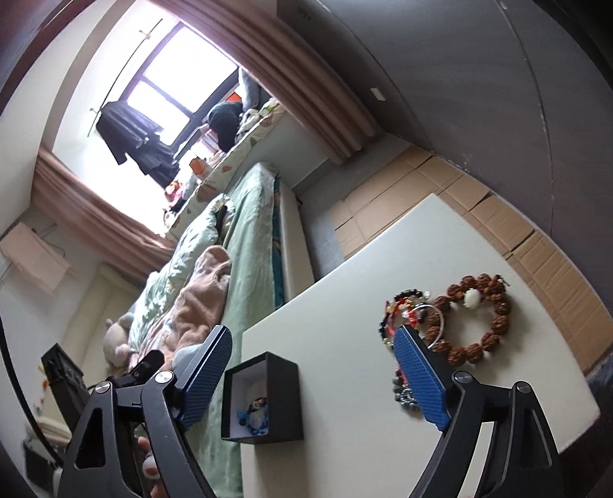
Locate any box with one point.
(285, 390)
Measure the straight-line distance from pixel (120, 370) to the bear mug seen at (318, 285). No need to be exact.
I don't see the bear mug anywhere in the frame.
Locate the table and estimate the distance from the camera (metres).
(347, 347), 0.27 m
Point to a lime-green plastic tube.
I don't see a lime-green plastic tube.
